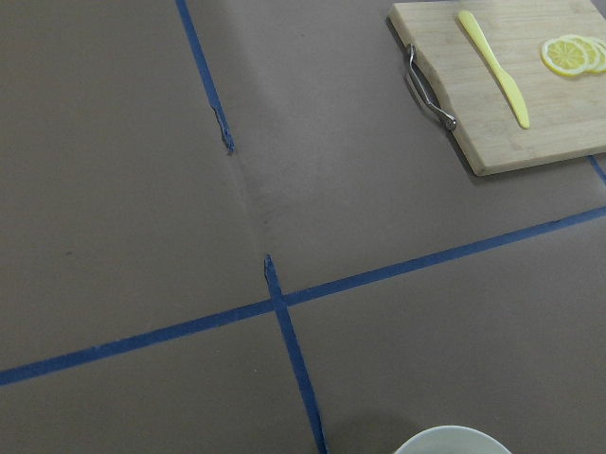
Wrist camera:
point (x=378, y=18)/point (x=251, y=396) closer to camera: point (x=251, y=396)
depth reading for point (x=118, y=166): 14.4 inches
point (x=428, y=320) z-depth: 14.5 inches
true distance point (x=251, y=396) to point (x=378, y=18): 17.4 inches
